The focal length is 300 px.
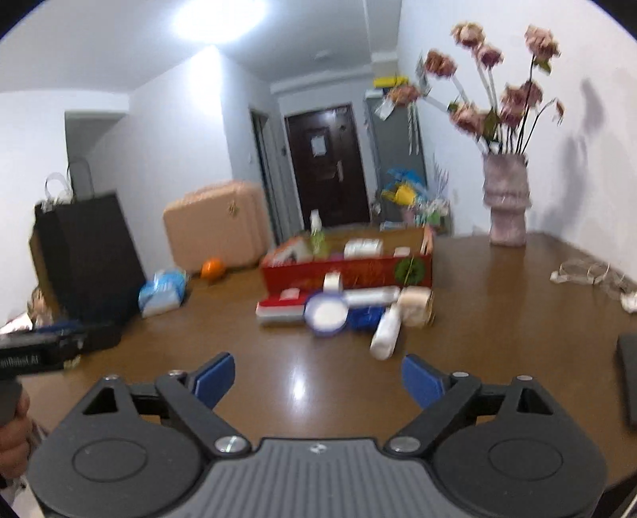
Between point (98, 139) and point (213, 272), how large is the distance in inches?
157.70

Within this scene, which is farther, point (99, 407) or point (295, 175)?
point (295, 175)

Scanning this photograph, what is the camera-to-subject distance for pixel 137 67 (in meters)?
2.12

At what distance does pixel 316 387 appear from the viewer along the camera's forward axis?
319 mm

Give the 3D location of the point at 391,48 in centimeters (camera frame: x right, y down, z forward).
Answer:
(89.9, -297.3, 275.1)

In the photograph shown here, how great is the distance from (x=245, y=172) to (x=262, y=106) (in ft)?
4.64

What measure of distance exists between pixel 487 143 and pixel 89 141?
4.67 meters

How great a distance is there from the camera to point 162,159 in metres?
2.86

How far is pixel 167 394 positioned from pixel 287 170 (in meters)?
4.97

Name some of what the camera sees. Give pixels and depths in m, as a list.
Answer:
- red-and-white case [278, 307]: 0.472 m
- beige box [416, 305]: 0.389 m
- round blue jar [325, 313]: 0.438 m
- red cardboard box [358, 271]: 0.524 m
- white bottle [385, 332]: 0.352 m

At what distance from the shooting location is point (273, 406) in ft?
0.98

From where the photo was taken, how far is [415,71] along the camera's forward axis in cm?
214.9

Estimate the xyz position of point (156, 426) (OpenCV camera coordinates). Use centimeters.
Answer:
(-4.1, 3.6, 6.1)

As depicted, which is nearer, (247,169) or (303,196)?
(247,169)

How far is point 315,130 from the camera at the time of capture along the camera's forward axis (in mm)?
4518

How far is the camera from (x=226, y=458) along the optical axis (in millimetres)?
56

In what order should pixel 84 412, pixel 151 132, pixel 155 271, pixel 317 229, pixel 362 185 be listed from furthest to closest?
pixel 362 185 → pixel 155 271 → pixel 151 132 → pixel 317 229 → pixel 84 412

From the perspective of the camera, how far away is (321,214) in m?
5.06
